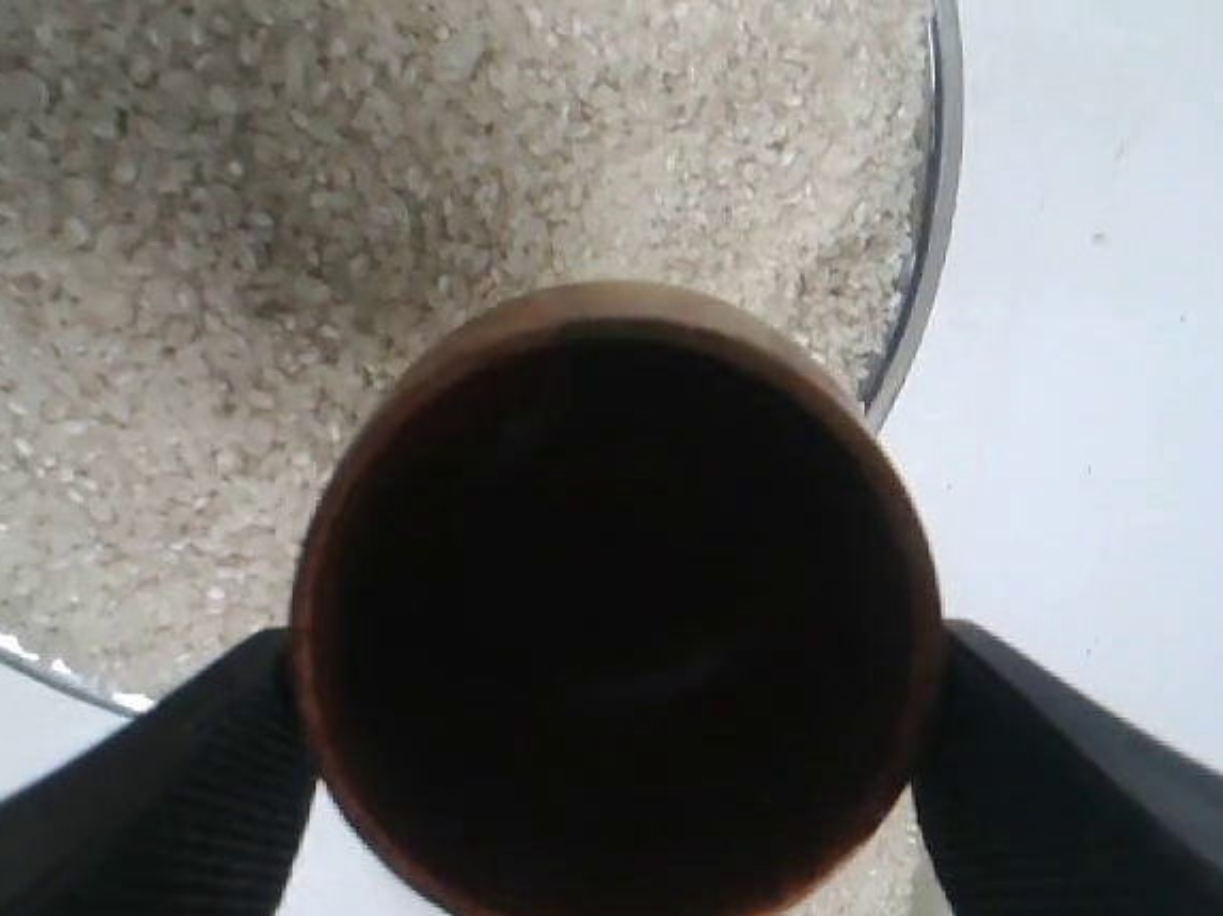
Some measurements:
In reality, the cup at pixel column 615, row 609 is 0.070 meters wide.
